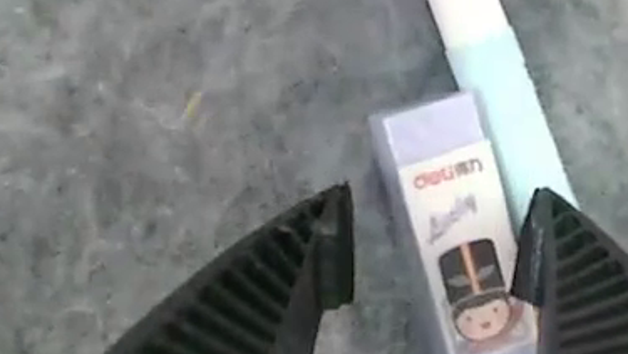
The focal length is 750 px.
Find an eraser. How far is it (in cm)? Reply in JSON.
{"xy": [461, 301], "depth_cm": 12.7}
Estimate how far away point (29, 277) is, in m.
0.13
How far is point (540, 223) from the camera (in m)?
0.12
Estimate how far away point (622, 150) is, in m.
0.14
